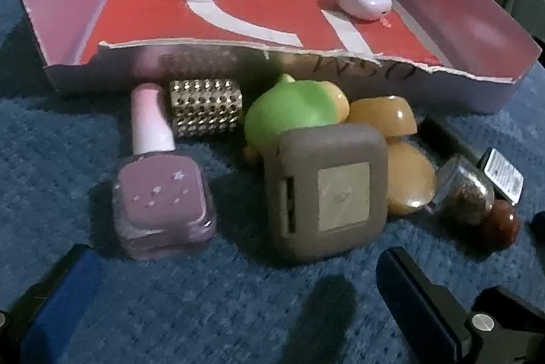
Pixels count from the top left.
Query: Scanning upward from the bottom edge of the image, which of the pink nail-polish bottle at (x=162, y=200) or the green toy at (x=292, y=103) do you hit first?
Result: The pink nail-polish bottle
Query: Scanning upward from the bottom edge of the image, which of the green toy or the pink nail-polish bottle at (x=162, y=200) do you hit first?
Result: The pink nail-polish bottle
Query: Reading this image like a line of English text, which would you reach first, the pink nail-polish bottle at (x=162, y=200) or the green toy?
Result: The pink nail-polish bottle
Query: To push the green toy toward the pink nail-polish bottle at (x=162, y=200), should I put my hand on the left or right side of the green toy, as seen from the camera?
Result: Right
